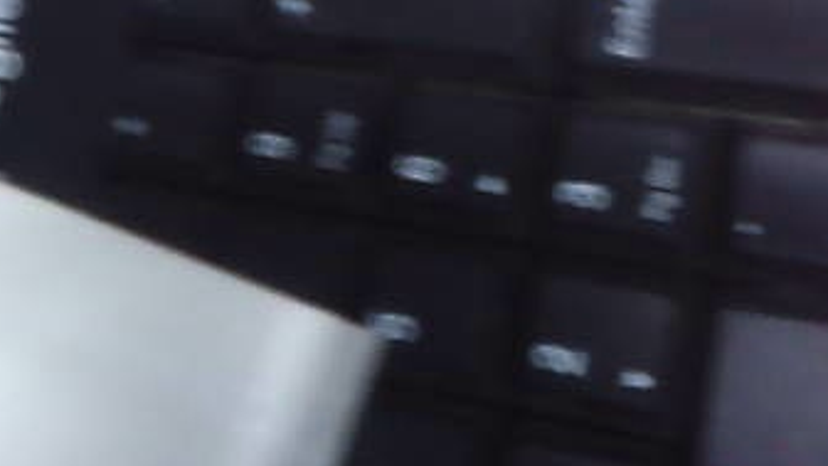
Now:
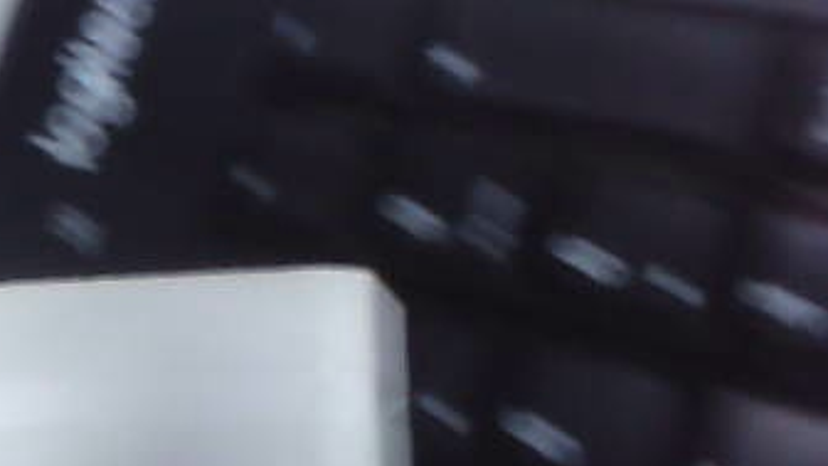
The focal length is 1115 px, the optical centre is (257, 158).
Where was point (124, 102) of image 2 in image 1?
[12, 57]
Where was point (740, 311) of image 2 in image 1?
[550, 205]
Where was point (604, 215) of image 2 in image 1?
[434, 130]
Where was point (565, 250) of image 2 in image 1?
[405, 167]
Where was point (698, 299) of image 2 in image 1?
[514, 196]
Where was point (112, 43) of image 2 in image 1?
out of view
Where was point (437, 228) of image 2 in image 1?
[294, 153]
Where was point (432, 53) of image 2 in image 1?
out of view
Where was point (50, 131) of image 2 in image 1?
out of view
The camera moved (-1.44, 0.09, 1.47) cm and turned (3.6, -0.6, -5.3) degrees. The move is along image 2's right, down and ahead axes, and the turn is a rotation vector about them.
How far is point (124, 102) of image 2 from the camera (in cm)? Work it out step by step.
Same point in image 1: (12, 57)
Lens distortion: small
Without the rotation = (12, 57) rotated by (-3.6, 0.6, 5.3) degrees = (32, 106)
Disparity in x = 32 - 124 = -92 px
Pixels from centre = 32 - 257 = -225 px
Depth = (focal length * move right - pixels from centre * move ahead) / disparity = (1115 * (-1.44) - (-225) * 1.47) / (-92) = (-1605.6 - (-330.75)) / (-92) = -1274.85 / (-92) = 13.9 cm
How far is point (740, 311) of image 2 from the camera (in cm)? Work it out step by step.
Same point in image 1: (550, 205)
Lens distortion: small
Without the rotation = (550, 205) rotated by (-3.6, 0.6, 5.3) degrees = (555, 303)
Disparity in x = 555 - 740 = -185 px
Pixels from centre = 555 - 257 = 298 px
Depth = (focal length * move right - pixels from centre * move ahead) / disparity = (1115 * (-1.44) - 298 * 1.47) / (-185) = (-1605.6 - 438.06) / (-185) = -2043.66 / (-185) = 11.0 cm
